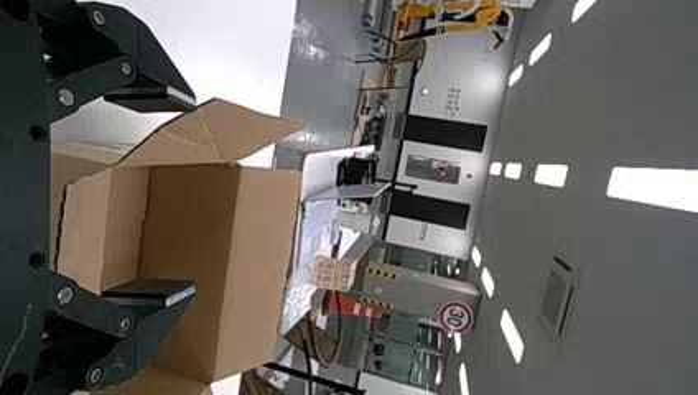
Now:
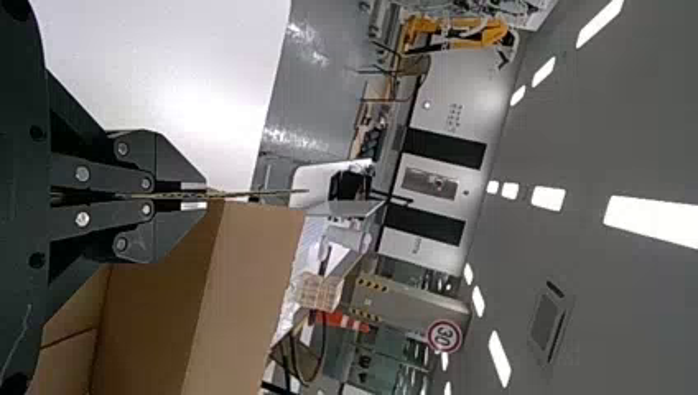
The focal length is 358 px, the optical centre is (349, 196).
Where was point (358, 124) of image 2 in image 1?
[357, 114]
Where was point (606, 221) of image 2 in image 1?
[609, 192]
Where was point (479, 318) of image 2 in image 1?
[489, 299]
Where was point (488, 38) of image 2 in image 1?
[482, 19]
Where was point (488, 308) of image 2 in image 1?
[497, 288]
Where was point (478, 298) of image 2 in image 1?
[487, 280]
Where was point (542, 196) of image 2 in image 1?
[545, 174]
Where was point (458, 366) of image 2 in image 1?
[471, 346]
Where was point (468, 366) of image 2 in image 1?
[481, 345]
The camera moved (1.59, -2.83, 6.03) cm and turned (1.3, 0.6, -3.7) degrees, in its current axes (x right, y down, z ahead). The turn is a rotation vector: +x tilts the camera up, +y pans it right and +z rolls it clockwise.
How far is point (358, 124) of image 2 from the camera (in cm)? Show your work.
In image 1: (357, 114)
Lens distortion: small
With the camera's turn undone = (357, 114) rotated by (-1.3, -0.6, 3.7) degrees = (358, 123)
Parallax in y = 123 − 124 = -1 px, too small to triangulate
Estimated depth ≈ 458.6 cm
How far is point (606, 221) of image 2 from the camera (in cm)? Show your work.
In image 1: (609, 192)
Lens distortion: small
With the camera's turn undone = (609, 192) rotated by (-1.3, -0.6, 3.7) degrees = (603, 217)
Parallax in y = 217 − 221 = -4 px, too small to triangulate
Estimated depth ≈ 318.2 cm
